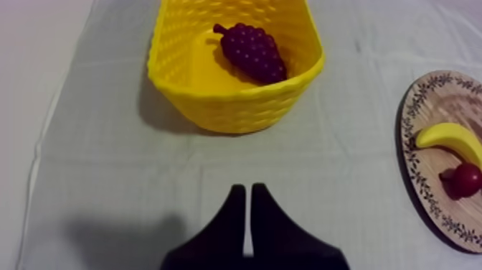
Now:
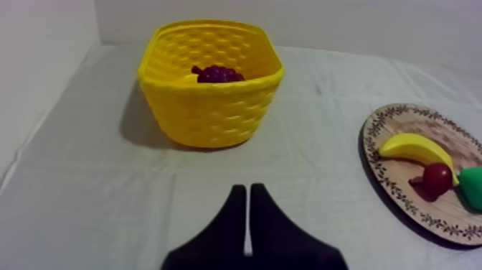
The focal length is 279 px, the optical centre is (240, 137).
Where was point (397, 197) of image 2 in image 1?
[424, 196]
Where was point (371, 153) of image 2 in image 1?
[407, 140]
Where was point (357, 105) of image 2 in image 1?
[398, 69]
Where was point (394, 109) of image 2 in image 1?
[437, 79]
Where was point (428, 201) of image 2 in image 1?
[454, 200]
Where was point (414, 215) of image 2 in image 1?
[437, 218]
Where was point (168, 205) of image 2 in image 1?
[197, 203]
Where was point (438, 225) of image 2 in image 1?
[456, 229]
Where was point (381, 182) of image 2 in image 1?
[411, 178]
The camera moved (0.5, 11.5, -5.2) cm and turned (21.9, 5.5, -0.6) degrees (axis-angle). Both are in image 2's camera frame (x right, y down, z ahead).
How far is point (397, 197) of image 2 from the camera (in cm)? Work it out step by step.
Match in image 1: (424, 196)
Lens distortion: too large to triangulate
Depth by eye ≈ 33.1 cm
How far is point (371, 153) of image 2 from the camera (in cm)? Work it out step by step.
Match in image 1: (407, 140)
Lens distortion: too large to triangulate
Depth by eye ≈ 39.4 cm
